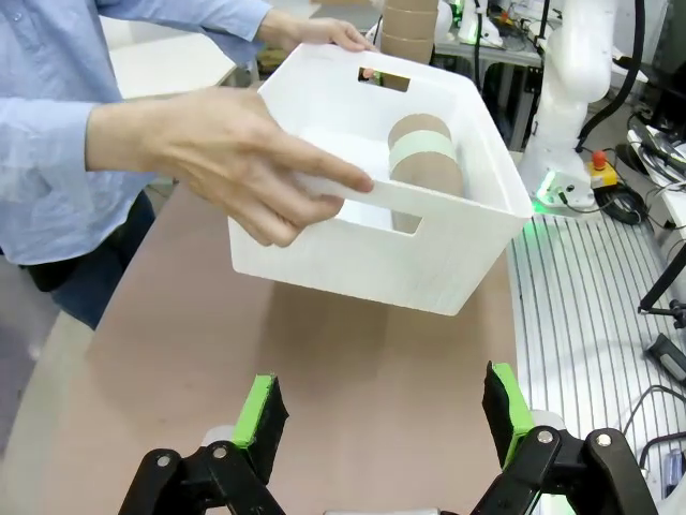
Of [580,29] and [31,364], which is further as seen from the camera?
[31,364]

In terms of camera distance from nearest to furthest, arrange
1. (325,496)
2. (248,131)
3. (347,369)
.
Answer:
(248,131), (325,496), (347,369)

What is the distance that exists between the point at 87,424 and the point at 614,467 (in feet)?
1.83

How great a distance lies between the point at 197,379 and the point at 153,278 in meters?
0.20

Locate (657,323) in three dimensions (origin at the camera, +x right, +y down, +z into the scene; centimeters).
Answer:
(66.0, 12.5, 62.2)

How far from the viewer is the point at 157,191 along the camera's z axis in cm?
208.6

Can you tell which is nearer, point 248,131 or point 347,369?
point 248,131

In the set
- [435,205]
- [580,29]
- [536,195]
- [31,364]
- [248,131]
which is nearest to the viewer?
[248,131]

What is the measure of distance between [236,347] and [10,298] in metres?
2.10

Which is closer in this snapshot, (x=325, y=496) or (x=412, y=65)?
(x=325, y=496)

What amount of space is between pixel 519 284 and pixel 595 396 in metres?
0.27

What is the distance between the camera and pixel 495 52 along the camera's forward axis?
167.6 cm

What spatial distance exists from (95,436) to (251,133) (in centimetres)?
44.4

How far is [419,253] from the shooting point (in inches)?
12.60

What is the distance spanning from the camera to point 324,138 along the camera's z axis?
1.839ft

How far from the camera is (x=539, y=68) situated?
1720mm

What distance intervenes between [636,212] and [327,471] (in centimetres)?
97.5

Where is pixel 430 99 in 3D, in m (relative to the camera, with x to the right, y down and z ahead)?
(0.127, -0.242, 0.529)

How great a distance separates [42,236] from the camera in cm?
49.8

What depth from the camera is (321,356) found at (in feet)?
1.57

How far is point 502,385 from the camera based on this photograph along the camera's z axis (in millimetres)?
116

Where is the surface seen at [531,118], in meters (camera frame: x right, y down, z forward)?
(1.058, -0.822, 1.921)

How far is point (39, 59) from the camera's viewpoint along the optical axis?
340 mm
